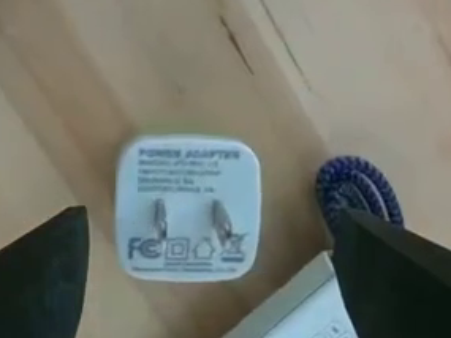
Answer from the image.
<question>The white power adapter: how wide?</question>
<answer>Looks like 39 millimeters.</answer>
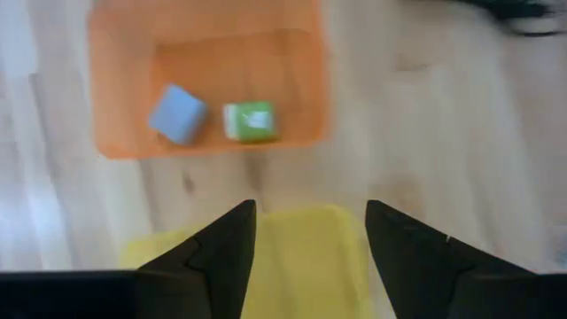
<question>The green cube @ (250, 121): how wide?</question>
<answer>Looks like 44 millimeters.</answer>
